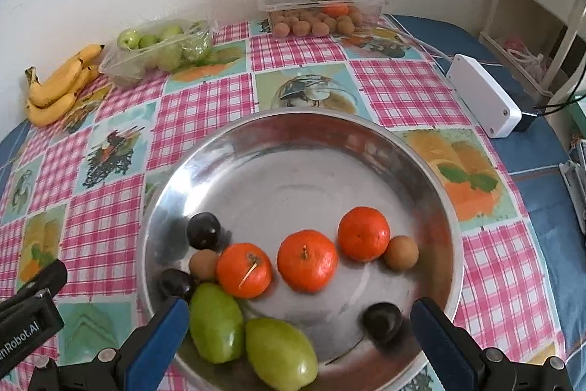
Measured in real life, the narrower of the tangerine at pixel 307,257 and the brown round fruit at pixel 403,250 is the brown round fruit.
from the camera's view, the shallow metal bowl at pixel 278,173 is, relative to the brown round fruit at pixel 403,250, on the left.
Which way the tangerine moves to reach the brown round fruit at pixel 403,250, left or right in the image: right.
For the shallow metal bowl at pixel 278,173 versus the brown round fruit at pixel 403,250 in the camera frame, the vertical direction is up.
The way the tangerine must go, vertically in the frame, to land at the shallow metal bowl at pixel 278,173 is up.
